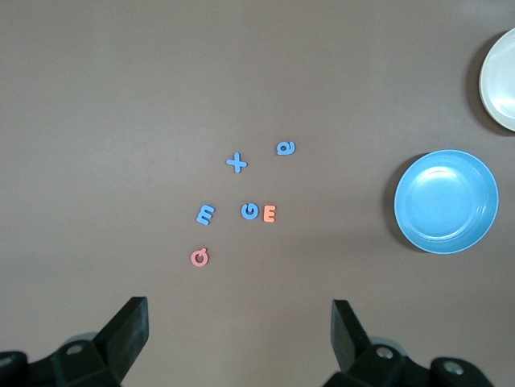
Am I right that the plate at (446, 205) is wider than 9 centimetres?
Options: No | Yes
Yes

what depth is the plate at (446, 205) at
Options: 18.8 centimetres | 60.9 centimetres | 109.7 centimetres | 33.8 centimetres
60.9 centimetres

